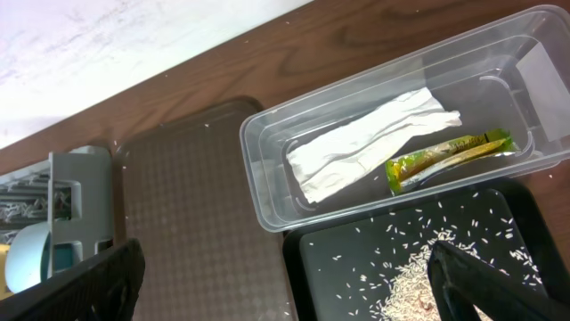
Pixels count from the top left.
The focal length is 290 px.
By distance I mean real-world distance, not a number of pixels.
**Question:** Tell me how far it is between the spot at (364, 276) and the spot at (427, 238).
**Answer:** The vector from the spot at (364, 276) to the spot at (427, 238) has a length of 3.5 in.

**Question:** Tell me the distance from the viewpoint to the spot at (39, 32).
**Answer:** The spot at (39, 32) appears at a camera distance of 15.3 in.

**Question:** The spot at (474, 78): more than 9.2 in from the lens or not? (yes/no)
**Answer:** Yes.

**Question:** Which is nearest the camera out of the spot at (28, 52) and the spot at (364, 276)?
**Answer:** From the camera's viewpoint, the closer of the spot at (28, 52) and the spot at (364, 276) is the spot at (364, 276).

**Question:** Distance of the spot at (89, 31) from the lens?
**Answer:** Looking through the camera, the spot at (89, 31) is about 16.0 in away.

